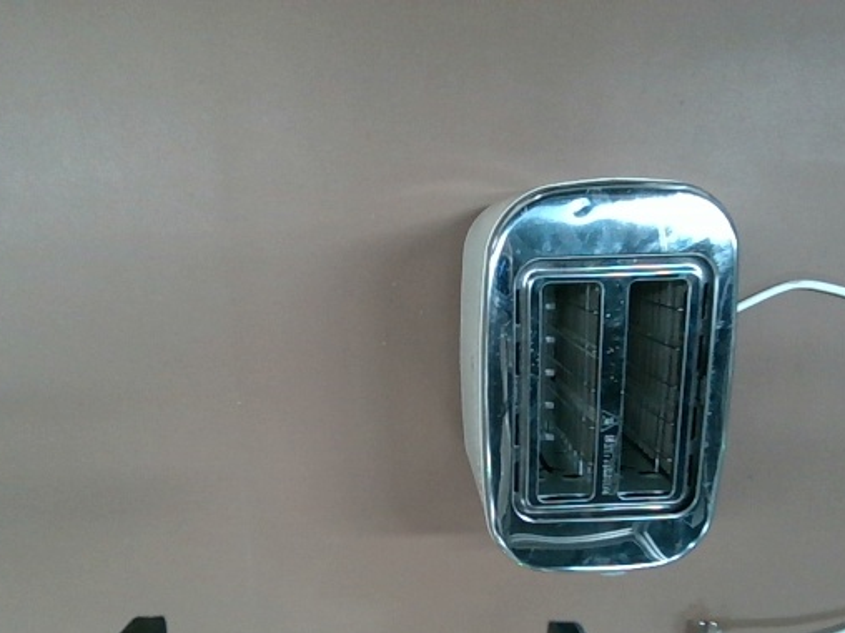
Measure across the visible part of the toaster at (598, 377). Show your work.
True span ≈ 24.7 cm
Edge pixels: (598, 180), (598, 570)
Span in pixels = 570 - 180 = 390 px
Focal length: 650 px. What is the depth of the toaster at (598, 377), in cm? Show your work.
Depth = focal length × true span / span in pixels = 650 × 24.7 / 390 = 41.2 cm
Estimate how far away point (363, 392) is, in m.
0.578
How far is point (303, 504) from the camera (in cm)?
60.6
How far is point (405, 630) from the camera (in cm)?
64.1
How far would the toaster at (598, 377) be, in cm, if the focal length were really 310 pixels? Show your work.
Depth = focal length × true span / span in pixels = 310 × 24.7 / 390 = 19.6 cm
